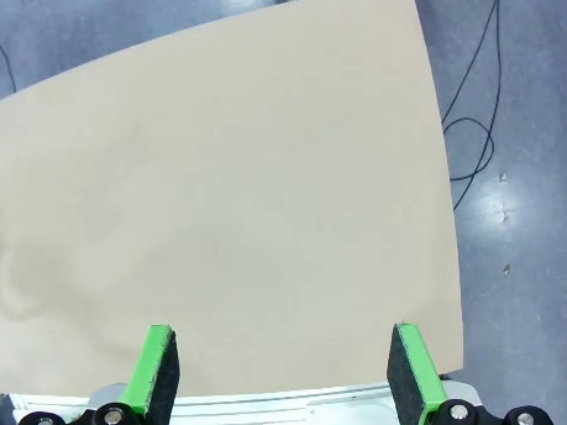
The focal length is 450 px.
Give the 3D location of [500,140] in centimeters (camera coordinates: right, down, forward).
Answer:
(76.6, -25.9, 143.6)

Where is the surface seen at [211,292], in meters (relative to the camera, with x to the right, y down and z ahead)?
(-0.114, 0.127, 0.698)

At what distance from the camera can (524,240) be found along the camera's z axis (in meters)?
1.483

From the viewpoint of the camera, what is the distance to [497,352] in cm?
157.0

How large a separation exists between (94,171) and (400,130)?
19.09 inches

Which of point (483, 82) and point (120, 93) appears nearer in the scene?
point (120, 93)

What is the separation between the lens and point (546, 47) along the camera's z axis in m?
1.343

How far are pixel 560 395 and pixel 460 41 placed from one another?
59.23 inches

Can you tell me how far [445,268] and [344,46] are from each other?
1.169 ft

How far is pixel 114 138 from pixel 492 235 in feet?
4.370

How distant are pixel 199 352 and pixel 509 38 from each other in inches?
56.11

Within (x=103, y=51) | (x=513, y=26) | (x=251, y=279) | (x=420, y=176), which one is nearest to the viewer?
(x=420, y=176)

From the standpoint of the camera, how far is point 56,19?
5.135 ft

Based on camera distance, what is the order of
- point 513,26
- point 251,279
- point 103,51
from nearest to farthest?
1. point 251,279
2. point 513,26
3. point 103,51

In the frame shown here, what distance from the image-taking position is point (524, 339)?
5.074 feet

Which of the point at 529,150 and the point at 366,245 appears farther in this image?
the point at 529,150

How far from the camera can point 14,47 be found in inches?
63.50

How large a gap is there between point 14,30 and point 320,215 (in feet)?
5.749

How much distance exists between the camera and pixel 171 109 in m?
0.654

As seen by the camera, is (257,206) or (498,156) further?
(498,156)

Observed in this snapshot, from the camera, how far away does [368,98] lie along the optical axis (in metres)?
0.611

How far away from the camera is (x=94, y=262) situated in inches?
28.32

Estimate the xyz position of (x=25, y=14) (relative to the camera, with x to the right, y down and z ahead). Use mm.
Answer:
(-1106, -876, 1578)
